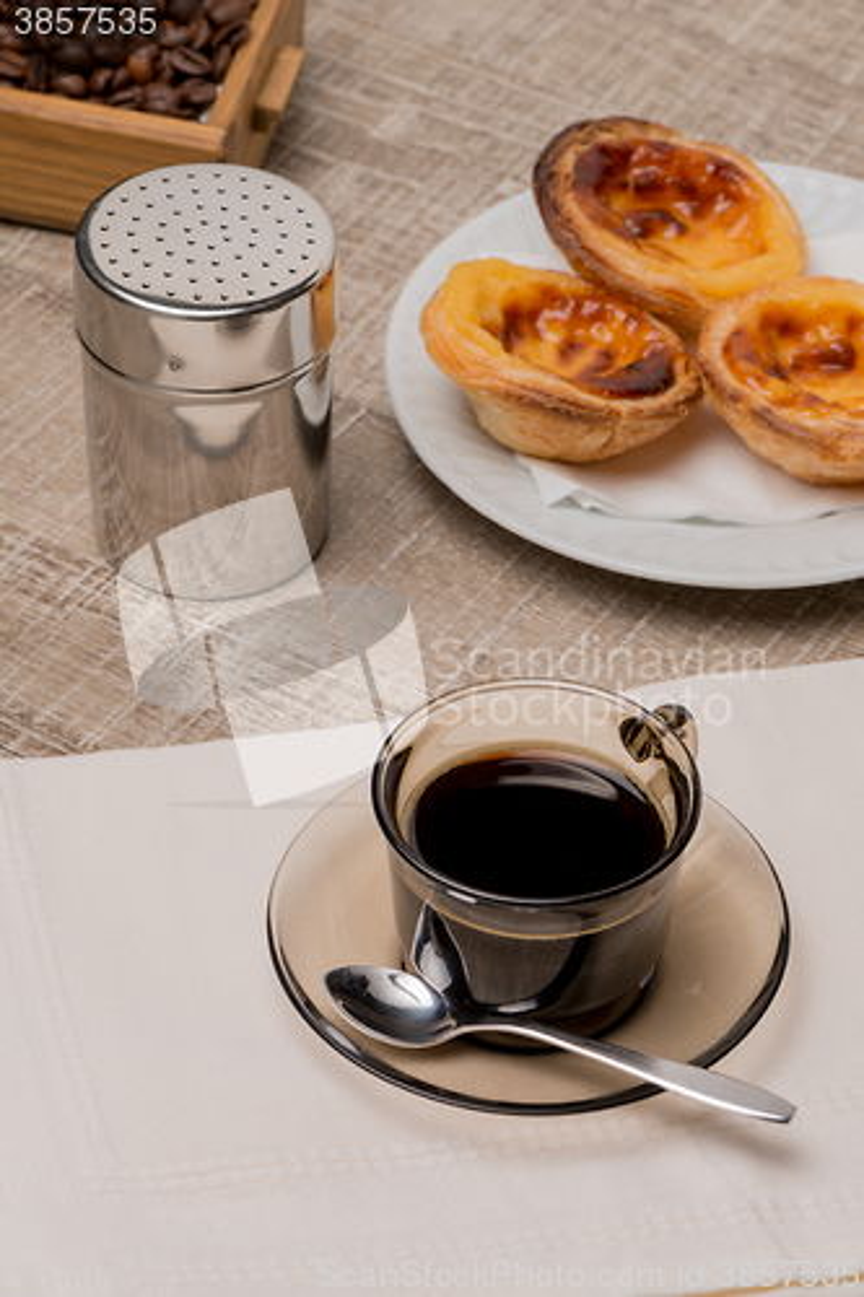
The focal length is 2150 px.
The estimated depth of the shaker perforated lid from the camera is 53cm.
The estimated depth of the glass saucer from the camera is 43cm.
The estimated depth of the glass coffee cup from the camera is 44cm.
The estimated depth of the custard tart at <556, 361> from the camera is 62cm.
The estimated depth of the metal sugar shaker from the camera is 53cm.
